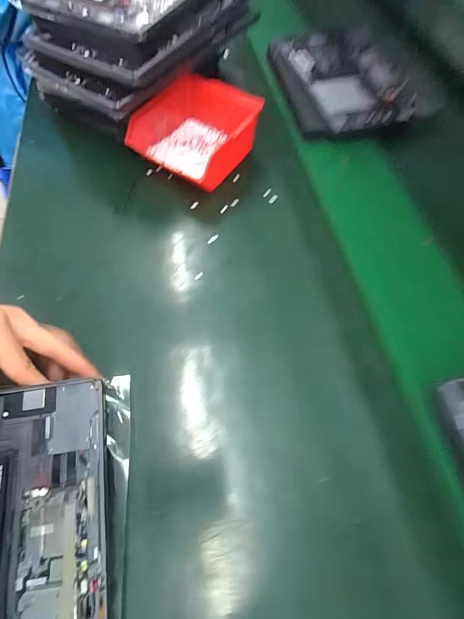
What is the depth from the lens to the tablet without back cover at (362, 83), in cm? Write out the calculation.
Edges: (285, 98), (436, 99)
Physical span across the view ≈ 24.1 cm
Apparent span = √((436 − 285)² + (99 − 98)²) = 151 px
Focal length ≈ 320 px
Depth = focal length × physical span / apparent span = 320 × 24.1 / 151 = 51.1 cm
